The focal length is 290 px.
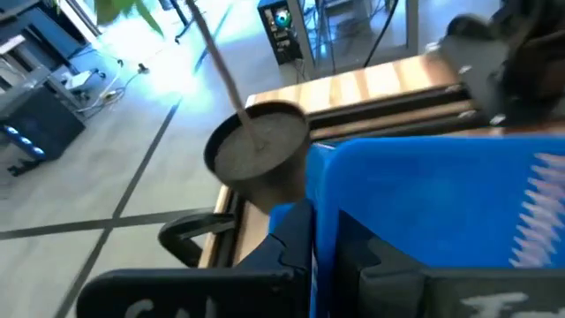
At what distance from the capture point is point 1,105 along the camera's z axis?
241.7 cm

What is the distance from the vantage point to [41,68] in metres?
2.807

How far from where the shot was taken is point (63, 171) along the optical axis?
2.404 metres

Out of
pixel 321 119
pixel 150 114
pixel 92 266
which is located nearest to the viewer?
pixel 321 119

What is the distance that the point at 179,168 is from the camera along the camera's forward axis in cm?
191.2

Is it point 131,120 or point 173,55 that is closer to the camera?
point 131,120

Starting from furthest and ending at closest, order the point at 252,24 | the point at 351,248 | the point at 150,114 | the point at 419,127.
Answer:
1. the point at 252,24
2. the point at 150,114
3. the point at 419,127
4. the point at 351,248

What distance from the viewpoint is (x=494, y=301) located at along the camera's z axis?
0.036 meters

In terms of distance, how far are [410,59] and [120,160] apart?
2.316 metres

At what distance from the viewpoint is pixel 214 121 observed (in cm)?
218.4

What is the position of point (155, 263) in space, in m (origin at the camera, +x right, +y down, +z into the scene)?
(-0.650, 0.511, 1.429)

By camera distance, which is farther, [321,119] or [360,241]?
[321,119]

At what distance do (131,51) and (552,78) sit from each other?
4.630 metres

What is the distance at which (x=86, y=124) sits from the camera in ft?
9.523

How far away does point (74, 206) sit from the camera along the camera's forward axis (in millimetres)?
2007

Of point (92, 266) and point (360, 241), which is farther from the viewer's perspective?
point (92, 266)

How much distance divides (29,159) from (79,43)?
2215 millimetres

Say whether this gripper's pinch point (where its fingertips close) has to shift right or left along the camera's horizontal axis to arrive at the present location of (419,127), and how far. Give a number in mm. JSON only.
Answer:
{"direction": "right", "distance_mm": 153}

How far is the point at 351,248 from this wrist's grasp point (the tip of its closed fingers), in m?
0.043

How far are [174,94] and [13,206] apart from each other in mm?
1568

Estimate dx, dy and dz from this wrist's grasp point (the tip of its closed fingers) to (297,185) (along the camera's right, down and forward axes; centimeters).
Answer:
(0.3, 0.5, 17.9)

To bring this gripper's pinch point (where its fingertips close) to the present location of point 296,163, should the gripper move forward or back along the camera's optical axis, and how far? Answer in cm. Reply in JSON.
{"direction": "forward", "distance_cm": 16.5}

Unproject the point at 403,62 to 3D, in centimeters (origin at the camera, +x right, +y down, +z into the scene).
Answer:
(19.4, -16.4, 46.9)

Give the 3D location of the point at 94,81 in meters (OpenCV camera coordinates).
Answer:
(-2.430, -1.020, 3.600)

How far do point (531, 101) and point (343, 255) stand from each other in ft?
1.199

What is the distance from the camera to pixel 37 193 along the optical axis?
7.557 ft

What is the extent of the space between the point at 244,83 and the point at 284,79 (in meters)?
0.387
